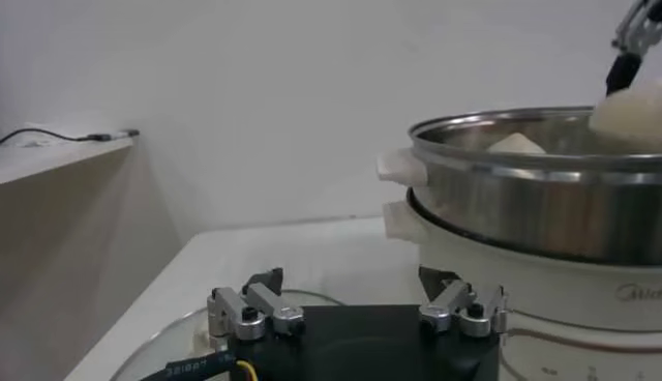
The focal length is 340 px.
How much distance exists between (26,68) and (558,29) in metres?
1.01

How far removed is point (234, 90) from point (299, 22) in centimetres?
17.7

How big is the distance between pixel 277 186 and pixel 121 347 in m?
0.40

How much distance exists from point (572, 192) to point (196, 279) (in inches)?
20.80

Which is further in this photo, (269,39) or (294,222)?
(294,222)

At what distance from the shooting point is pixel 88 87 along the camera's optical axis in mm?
667

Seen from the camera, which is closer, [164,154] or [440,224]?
[440,224]

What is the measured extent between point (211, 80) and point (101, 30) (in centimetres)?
21.8

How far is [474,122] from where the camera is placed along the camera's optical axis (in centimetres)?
44.1

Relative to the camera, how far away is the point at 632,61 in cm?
33.8

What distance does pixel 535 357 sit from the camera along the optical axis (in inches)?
10.31

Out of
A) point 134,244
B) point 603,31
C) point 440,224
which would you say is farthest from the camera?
point 134,244

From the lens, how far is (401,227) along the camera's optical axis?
1.121ft

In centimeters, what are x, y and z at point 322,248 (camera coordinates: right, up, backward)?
(-1.6, -9.5, -61.6)

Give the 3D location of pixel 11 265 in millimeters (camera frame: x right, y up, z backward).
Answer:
(-752, -163, -797)

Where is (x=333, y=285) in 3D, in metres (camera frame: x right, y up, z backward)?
(0.004, -0.131, -0.504)

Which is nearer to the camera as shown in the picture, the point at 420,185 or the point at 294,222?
the point at 420,185

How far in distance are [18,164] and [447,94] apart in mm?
697

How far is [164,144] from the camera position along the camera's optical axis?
27.54 inches

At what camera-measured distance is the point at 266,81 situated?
65.5cm

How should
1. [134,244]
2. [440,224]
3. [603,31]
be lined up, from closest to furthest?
[440,224] → [603,31] → [134,244]

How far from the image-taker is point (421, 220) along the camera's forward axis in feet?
1.06

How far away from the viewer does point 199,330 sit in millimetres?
426
